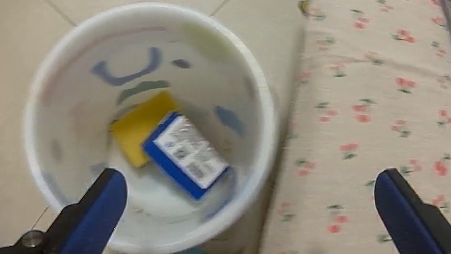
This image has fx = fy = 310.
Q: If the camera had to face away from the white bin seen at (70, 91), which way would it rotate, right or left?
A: right
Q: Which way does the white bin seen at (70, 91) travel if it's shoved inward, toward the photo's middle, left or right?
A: right
